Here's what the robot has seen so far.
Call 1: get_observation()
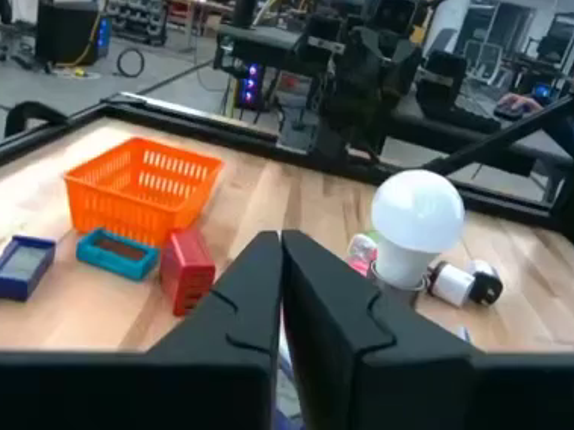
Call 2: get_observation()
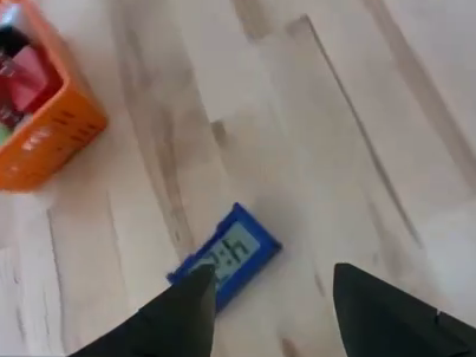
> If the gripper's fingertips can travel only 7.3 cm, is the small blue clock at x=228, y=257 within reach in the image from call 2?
no
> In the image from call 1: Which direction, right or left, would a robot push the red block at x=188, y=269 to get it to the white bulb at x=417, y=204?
right
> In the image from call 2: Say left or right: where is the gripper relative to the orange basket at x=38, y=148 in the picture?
right
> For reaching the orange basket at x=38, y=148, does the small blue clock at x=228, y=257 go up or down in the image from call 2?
up
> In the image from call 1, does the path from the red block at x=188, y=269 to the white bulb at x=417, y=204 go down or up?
up
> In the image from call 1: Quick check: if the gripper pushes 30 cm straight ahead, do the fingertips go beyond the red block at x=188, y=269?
yes
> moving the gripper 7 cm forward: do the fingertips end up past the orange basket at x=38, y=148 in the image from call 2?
no
